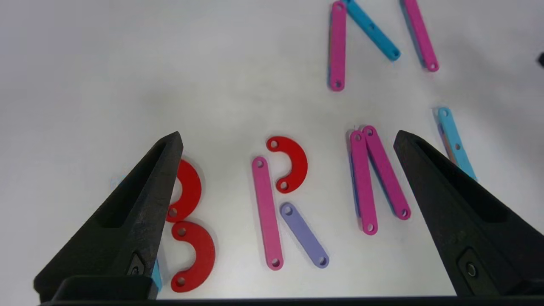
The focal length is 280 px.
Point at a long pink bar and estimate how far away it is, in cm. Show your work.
Location: (359, 155)
Edge pixels: (355, 130), (370, 234)
Size in the image = √((370 − 355)² + (234 − 130)²) = 105 px
True size ≈ 13.1 cm
Distance = focal length × true size / size in the image = 280 × 13.1 / 105 = 34.9 cm
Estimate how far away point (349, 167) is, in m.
0.351
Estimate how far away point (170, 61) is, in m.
0.320
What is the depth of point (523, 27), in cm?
47.0
